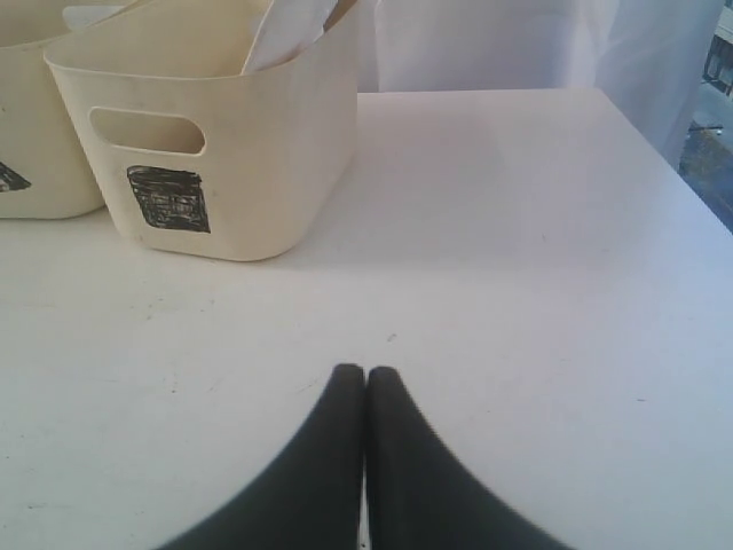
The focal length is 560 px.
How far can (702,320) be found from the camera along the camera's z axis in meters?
0.34

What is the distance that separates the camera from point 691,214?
0.44m

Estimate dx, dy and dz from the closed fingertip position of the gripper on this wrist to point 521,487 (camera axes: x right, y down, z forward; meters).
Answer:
(0.071, 0.074, 0.135)

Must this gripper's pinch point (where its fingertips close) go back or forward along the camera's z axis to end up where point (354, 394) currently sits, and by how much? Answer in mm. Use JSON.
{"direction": "back", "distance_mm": 20}

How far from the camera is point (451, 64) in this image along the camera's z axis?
748 millimetres

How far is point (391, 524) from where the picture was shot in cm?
6.5

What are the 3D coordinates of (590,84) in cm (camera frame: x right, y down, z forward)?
(30.8, -23.0, 77.9)

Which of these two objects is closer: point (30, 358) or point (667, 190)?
point (30, 358)

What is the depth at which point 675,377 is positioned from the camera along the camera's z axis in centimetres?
30.4

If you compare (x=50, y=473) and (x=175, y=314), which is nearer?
(x=50, y=473)

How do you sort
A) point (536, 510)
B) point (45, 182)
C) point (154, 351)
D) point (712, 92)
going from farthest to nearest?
point (712, 92)
point (45, 182)
point (154, 351)
point (536, 510)

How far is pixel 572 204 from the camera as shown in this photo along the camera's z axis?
1.515 feet

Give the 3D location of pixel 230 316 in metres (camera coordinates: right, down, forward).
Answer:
(-0.086, 0.042, 0.362)

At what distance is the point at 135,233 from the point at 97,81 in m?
0.12

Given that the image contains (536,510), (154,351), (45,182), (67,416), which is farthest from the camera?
(45,182)

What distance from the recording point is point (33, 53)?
355 mm

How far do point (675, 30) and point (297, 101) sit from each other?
2.015 ft

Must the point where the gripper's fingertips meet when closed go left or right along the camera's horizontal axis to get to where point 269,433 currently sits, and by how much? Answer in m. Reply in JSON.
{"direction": "left", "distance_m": 0.047}

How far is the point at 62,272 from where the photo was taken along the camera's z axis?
1.352 ft

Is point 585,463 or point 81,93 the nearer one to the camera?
point 585,463

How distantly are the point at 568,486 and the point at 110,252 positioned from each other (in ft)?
1.15

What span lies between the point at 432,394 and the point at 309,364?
0.07 metres

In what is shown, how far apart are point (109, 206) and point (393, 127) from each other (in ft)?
1.03

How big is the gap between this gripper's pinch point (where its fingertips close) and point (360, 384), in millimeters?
16

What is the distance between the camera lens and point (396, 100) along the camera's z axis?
68.0cm

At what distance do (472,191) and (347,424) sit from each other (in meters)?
0.42

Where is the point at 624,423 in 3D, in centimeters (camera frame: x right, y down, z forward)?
(12.8, 8.5, 28.1)
